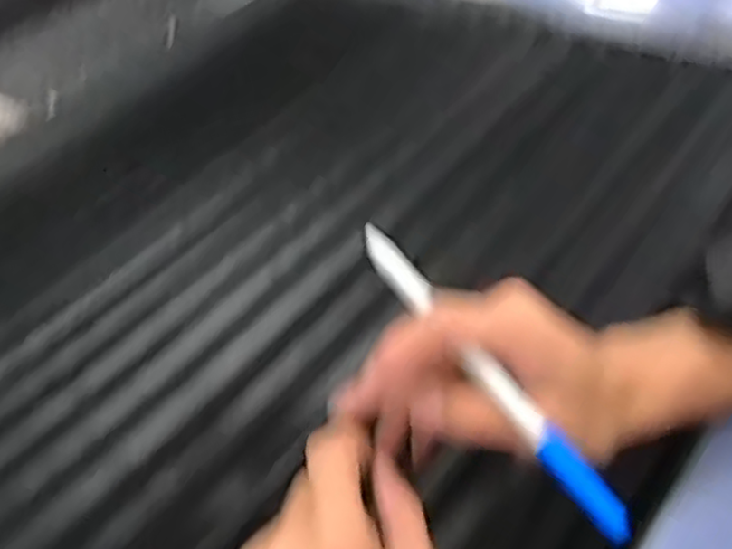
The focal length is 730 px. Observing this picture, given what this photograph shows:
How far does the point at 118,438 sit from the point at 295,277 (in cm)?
16.9

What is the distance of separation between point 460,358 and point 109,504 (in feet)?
0.877

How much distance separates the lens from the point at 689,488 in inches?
16.00

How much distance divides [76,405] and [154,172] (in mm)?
236

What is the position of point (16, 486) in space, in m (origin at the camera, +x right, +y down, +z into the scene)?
(-0.220, 0.134, 0.468)

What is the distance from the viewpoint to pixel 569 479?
288mm

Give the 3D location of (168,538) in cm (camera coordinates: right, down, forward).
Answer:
(-11.8, 15.9, 43.8)

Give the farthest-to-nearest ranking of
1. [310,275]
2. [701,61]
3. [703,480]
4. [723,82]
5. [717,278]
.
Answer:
1. [701,61]
2. [723,82]
3. [310,275]
4. [703,480]
5. [717,278]

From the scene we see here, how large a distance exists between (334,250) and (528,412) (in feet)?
0.949

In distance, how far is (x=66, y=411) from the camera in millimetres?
510

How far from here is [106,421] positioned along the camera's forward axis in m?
0.503

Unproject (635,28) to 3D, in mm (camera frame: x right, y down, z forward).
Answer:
(274, -249, 732)

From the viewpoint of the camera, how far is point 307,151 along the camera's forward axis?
66.8cm

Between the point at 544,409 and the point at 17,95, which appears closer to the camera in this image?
the point at 544,409

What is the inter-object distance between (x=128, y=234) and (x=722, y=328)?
46.8cm

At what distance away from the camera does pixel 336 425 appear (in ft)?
1.052

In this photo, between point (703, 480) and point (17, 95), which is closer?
point (703, 480)

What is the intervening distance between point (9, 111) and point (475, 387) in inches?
27.08

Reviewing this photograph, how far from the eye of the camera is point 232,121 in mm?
701

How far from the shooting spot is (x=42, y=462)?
1.578ft

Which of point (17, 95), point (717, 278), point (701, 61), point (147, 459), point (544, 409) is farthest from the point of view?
point (17, 95)

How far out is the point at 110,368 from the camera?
534 millimetres

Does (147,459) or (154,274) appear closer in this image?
(147,459)
